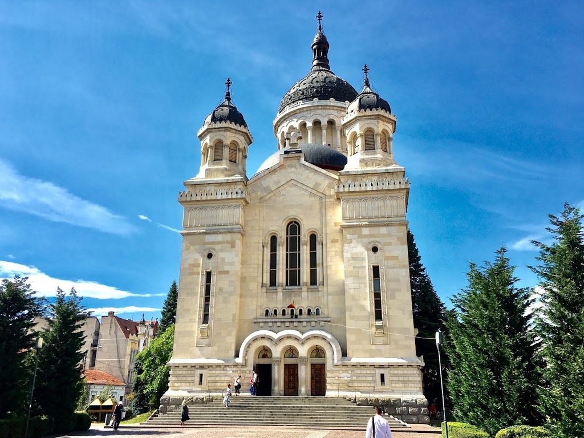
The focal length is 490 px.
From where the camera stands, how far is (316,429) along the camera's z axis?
20.0 metres

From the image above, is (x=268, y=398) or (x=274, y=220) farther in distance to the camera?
(x=274, y=220)

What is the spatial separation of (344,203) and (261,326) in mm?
8285

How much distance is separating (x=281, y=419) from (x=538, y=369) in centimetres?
1195

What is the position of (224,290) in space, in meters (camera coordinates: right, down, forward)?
(-3.73, 3.95, 27.19)

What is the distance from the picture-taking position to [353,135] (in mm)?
30234

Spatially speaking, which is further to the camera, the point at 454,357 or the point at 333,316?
the point at 333,316

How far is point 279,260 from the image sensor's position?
2827 centimetres

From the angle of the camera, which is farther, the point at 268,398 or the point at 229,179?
the point at 229,179

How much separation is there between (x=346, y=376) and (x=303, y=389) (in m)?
2.40

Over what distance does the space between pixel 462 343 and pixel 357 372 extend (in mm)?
6657

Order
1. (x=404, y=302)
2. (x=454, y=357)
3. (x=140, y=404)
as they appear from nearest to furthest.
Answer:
(x=454, y=357) < (x=404, y=302) < (x=140, y=404)

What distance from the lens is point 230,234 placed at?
28297mm

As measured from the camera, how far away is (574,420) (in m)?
11.7

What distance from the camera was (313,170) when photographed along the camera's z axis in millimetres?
29906

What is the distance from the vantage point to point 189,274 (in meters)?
28.0

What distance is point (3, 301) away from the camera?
19.6 m

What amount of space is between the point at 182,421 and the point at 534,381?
14873mm

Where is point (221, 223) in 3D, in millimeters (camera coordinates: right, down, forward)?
(-4143, 252, 28719)

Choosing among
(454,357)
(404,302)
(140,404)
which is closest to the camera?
(454,357)

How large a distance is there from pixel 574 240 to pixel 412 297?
22.1m

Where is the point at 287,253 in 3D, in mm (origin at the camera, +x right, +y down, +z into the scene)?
(-251, 2021, 28594)

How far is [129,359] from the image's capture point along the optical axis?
55719 mm
